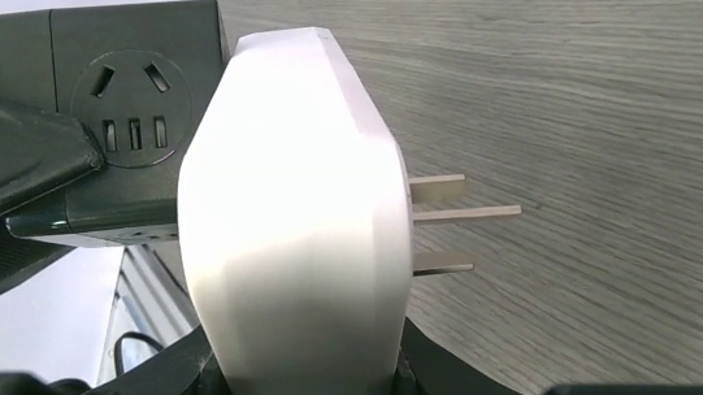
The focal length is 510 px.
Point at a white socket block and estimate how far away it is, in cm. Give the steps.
Location: (294, 208)
Endpoints: (185, 272), (412, 260)
Size in the image = sqrt((412 - 185)^2 + (272 - 260)^2) = 227 px
Actual size: about 3.3 cm
Distance from the camera = focal length * actual size / size in the image = 510 * 3.3 / 227 = 7.4 cm
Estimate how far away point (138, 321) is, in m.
0.525
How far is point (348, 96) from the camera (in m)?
0.091
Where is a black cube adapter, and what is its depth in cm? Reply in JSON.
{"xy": [135, 72], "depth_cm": 13.5}
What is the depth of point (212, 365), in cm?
9.1
